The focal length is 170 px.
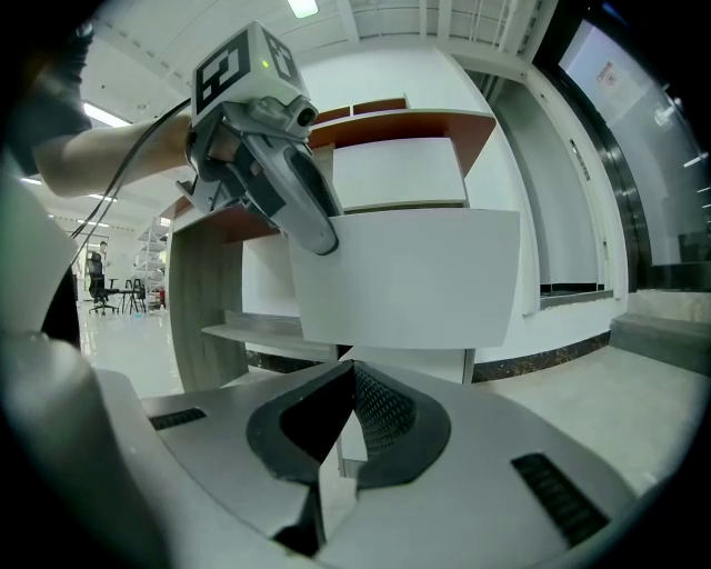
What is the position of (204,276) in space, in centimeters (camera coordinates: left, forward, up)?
(59.4, 53.2, 1.9)

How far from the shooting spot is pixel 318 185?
0.148 meters

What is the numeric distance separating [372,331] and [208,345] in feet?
2.446

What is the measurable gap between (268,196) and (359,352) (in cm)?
24.0

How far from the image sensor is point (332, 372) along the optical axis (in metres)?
0.097

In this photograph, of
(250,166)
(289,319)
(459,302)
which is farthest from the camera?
(289,319)

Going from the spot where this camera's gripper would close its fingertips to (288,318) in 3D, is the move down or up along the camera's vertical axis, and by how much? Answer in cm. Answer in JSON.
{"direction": "down", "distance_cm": 7.5}

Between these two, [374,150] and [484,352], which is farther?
[484,352]

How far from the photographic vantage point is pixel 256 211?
0.148 metres

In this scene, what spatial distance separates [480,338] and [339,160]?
31.3 cm

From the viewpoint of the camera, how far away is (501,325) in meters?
0.120

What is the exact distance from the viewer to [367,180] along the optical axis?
23.3 cm

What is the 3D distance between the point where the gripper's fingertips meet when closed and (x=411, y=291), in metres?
0.073

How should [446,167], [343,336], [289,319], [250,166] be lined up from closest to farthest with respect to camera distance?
[250,166], [343,336], [446,167], [289,319]

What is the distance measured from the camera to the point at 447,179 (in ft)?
0.673

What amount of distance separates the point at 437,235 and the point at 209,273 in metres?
0.784

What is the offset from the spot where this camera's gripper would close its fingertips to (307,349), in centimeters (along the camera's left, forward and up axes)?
(11.7, 29.8, -12.3)

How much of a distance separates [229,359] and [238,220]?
599mm

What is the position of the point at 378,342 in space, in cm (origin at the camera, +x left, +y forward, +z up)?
(-2.1, 14.7, -5.7)

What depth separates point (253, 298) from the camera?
2.558 ft

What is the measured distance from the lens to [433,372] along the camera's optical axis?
0.732ft

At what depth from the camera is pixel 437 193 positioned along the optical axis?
20.9 cm

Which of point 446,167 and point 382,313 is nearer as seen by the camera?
point 382,313

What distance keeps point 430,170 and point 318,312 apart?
24.9 cm

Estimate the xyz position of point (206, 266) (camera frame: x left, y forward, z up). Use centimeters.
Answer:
(59.4, 53.7, 5.9)

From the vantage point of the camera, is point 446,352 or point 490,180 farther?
point 490,180

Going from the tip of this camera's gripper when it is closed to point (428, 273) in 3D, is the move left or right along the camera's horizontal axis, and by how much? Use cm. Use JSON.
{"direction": "right", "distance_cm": 6.4}
